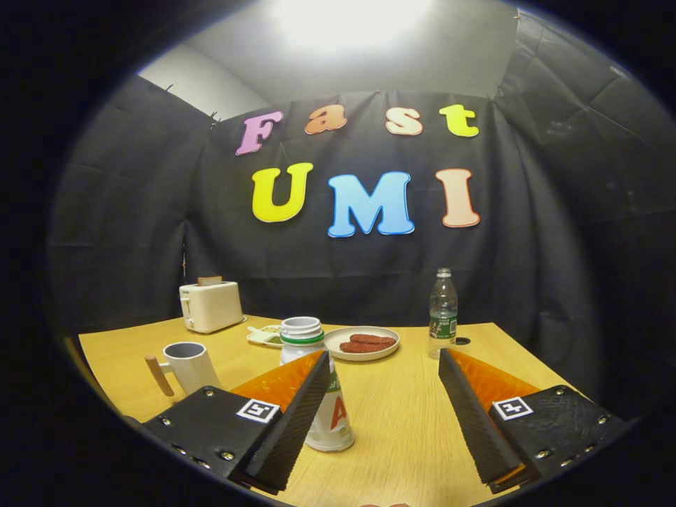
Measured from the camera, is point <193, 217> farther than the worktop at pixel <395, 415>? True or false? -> true
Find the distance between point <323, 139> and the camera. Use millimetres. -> approx. 950 mm
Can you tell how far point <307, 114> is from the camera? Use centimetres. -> approx. 99 cm
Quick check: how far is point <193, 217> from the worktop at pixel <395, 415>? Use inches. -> approx. 50 in
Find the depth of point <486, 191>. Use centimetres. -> approx. 78 cm
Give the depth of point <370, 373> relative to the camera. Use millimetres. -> approx. 372 mm
